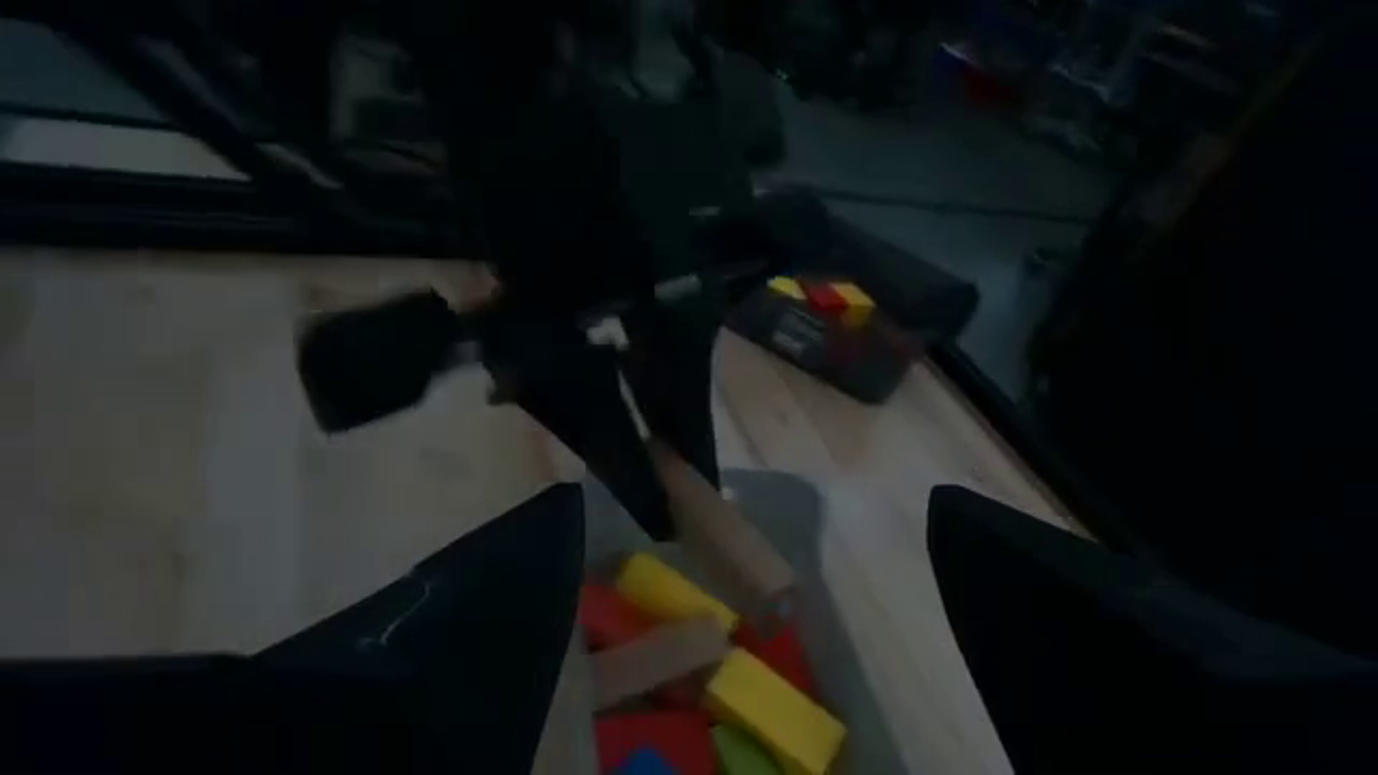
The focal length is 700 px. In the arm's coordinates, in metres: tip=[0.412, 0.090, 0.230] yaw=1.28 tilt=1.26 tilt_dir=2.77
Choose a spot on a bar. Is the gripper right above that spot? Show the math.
Bar: at (722, 530)
Where the gripper would land: below the image
Offset right in the image ≈ 0.013 m
Offset up in the image ≈ 0.054 m
Image right, in the arm's axes = (cos(yaw), sin(yaw)) = (cos(1.28), sin(1.28)) = (0.287, 0.958)
Image up, in the arm's axes = (-sin(yaw), cos(yaw)) = (-0.958, 0.287)
Move = offset right * image right + offset up * image up = 0.013 * (0.287, 0.958) + 0.054 * (-0.958, 0.287) = (-0.048, 0.028) m
New position = tip + move = (0.412, 0.090) + (-0.048, 0.028) = (0.364, 0.118) m
Length of the move = sqrt((-0.048)^2 + 0.028^2) = 0.056 m
Lined up (within 0.02 m)? 0.056 >= 0.02, so no
